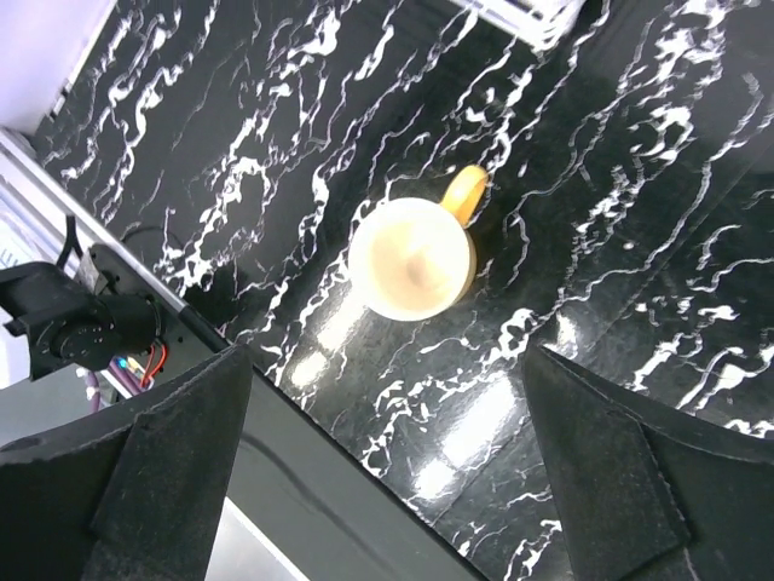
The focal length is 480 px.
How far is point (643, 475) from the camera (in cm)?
7.9
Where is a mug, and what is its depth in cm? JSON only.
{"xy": [413, 253], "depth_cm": 31.5}
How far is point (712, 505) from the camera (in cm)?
6.3
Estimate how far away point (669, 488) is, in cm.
7.2
